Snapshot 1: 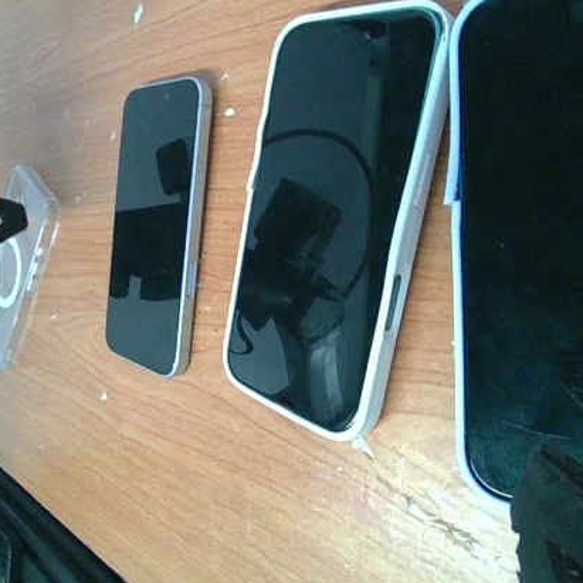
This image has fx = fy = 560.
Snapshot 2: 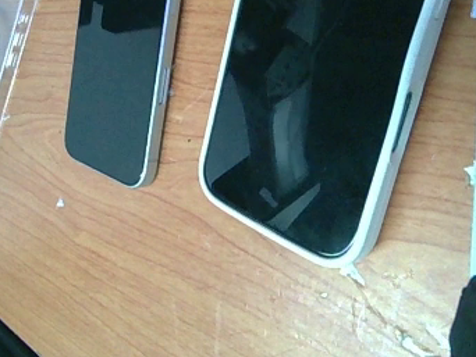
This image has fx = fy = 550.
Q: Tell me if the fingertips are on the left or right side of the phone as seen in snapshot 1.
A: right
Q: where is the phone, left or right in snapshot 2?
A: left
